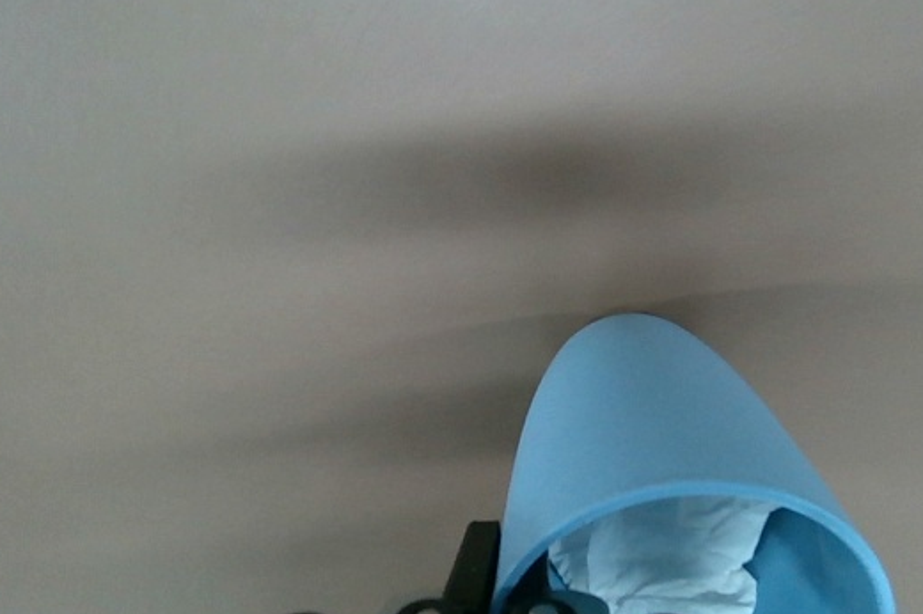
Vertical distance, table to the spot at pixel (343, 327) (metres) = 0.000
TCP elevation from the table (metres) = 0.086
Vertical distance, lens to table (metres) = 0.216
